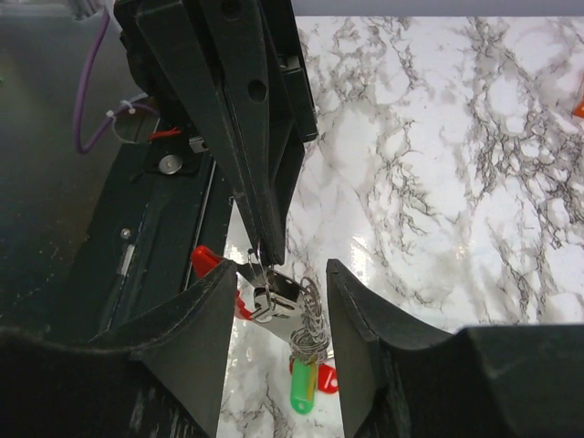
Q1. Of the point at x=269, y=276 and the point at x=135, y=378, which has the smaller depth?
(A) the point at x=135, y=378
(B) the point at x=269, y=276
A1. A

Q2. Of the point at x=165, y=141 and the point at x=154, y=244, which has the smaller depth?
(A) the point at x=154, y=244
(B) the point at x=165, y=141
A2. A

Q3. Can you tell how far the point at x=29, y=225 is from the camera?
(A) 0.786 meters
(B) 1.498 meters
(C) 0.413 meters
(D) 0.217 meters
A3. C

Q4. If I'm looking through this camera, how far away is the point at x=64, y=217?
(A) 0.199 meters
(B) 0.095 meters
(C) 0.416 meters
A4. C

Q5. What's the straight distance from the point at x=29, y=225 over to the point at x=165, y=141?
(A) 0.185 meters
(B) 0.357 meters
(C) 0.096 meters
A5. A

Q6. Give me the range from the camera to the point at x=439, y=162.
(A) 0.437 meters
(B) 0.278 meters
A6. A

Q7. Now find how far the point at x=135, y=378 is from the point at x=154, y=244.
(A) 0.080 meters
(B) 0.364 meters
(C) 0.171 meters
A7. B

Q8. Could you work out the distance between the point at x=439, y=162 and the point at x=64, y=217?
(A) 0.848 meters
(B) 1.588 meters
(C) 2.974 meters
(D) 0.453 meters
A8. D

